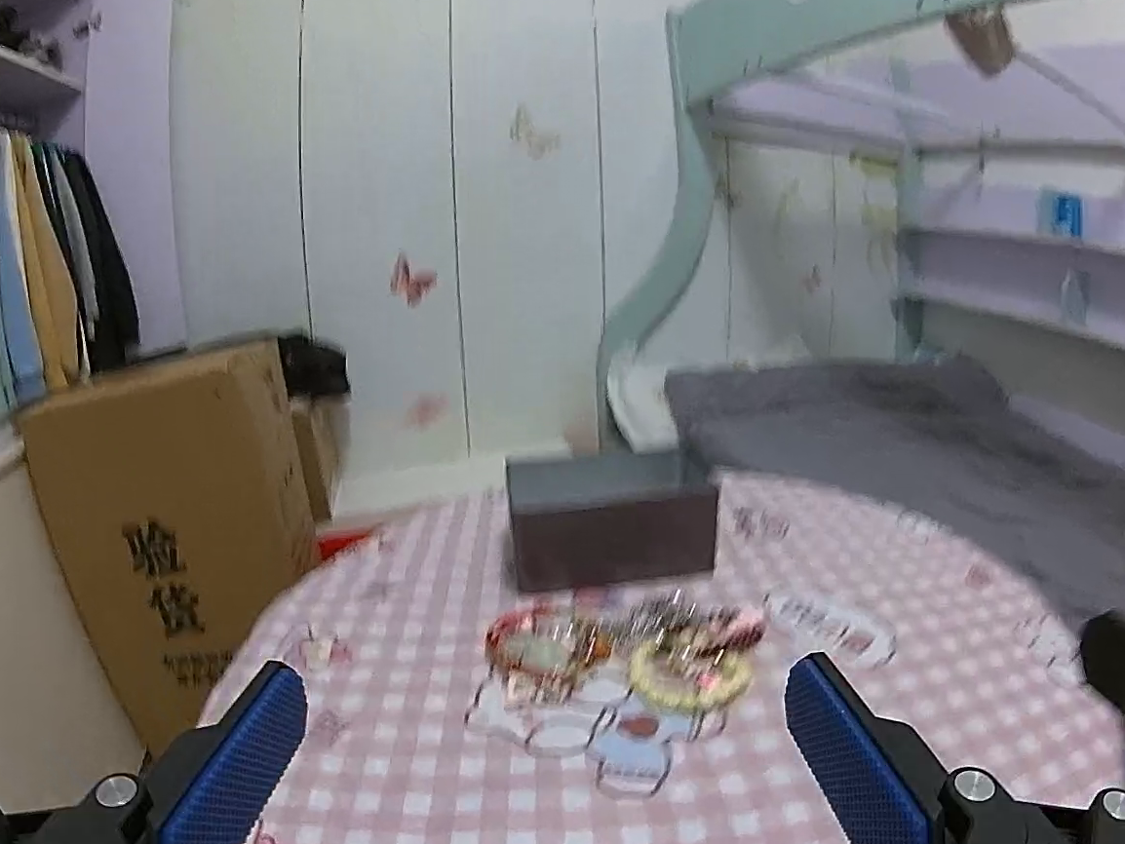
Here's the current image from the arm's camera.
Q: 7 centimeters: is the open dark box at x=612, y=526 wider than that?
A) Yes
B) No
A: A
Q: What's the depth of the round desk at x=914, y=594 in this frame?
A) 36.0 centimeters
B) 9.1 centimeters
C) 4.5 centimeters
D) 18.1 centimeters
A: A
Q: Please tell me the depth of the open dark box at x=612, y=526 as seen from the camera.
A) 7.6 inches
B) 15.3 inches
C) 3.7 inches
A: B
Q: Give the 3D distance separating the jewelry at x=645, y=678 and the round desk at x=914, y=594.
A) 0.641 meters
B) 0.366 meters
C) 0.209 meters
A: C
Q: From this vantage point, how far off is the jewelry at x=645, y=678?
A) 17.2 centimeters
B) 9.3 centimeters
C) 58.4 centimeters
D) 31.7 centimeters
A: D
